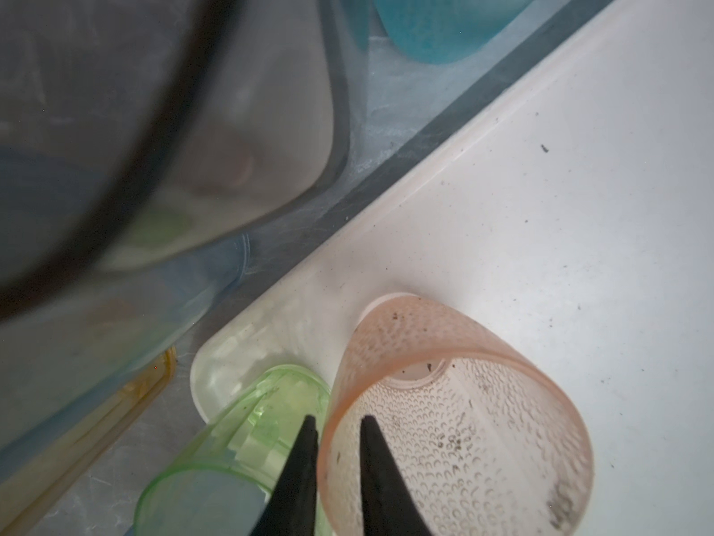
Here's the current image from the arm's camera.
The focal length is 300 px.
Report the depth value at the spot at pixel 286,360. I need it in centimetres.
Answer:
17.5 cm
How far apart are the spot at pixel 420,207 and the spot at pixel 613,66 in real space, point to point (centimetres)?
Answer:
8.9 cm
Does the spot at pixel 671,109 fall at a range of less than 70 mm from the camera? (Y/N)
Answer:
N
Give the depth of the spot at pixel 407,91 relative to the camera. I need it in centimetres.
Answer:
13.8 cm
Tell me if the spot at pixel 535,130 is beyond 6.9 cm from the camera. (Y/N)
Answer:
Y
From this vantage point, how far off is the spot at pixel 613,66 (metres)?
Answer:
0.125 m
